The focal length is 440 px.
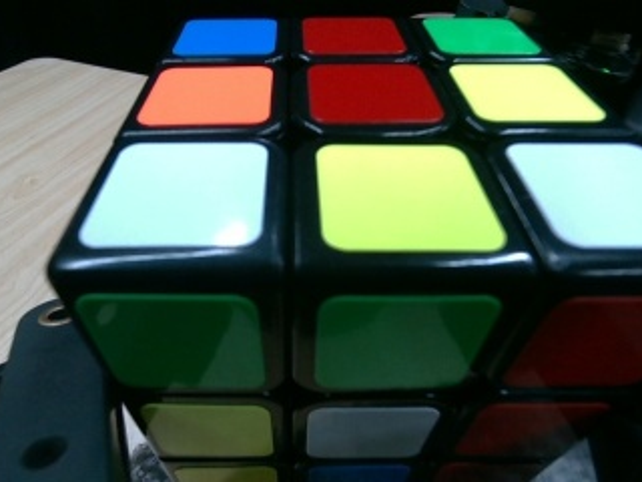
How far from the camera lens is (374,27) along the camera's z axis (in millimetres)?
87

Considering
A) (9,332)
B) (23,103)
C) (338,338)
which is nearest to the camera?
(338,338)

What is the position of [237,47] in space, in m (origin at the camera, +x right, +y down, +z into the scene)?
(-0.015, -0.036, 0.079)

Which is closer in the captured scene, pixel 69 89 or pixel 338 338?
pixel 338 338

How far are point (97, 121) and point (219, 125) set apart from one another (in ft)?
1.37

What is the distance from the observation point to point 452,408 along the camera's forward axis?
0.222ft

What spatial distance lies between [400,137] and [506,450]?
0.197 ft

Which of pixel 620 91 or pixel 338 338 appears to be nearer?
pixel 338 338

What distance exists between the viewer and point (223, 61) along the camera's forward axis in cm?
7.6

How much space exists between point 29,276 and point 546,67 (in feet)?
0.94

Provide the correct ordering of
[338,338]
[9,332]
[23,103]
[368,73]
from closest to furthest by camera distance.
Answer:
1. [338,338]
2. [368,73]
3. [9,332]
4. [23,103]

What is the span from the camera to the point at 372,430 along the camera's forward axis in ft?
0.24

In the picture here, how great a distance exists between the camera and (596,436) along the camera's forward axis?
0.243ft

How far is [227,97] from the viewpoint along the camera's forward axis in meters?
0.07

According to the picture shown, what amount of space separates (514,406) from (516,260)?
0.105 ft

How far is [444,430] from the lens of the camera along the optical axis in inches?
2.88

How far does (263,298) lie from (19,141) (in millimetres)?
423

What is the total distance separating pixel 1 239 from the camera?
27.5cm

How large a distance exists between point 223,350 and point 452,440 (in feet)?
0.15

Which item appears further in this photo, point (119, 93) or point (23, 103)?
point (119, 93)

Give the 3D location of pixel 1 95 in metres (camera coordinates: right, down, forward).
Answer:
(-0.333, -0.152, 0.433)

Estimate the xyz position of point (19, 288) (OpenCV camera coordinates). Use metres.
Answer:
(-0.179, 0.028, 0.247)

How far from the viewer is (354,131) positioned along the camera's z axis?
6.2 cm
